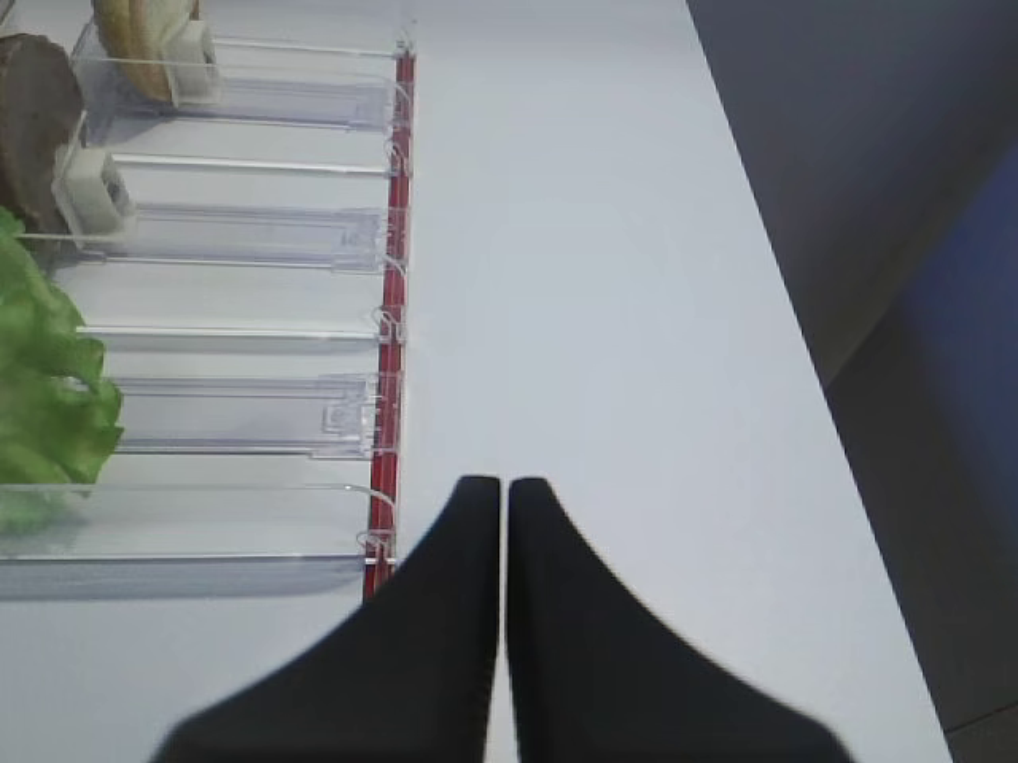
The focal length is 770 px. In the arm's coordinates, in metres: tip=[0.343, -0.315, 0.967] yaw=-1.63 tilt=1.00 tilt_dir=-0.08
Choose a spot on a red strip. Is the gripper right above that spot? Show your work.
Red strip: at (393, 293)
Where the gripper would land: (486, 734)
Error right in the picture: about -0.050 m
Error up in the picture: about 0.194 m
Picture right, in the arm's axes = (cos(yaw), sin(yaw)) = (cos(-1.63), sin(-1.63)) = (-0.059, -0.998)
Picture up, in the arm's axes = (-sin(yaw), cos(yaw)) = (0.998, -0.059)
Move = error right * picture right + error up * picture up = -0.050 * (-0.059, -0.998) + 0.194 * (0.998, -0.059) = (0.197, 0.038) m
New position = tip + move = (0.343, -0.315) + (0.197, 0.038) = (0.540, -0.277) m
Distance to move = sqrt(0.197^2 + 0.038^2) = 0.201 m
Lined up (within 0.02 m)? 0.201 >= 0.02, so no
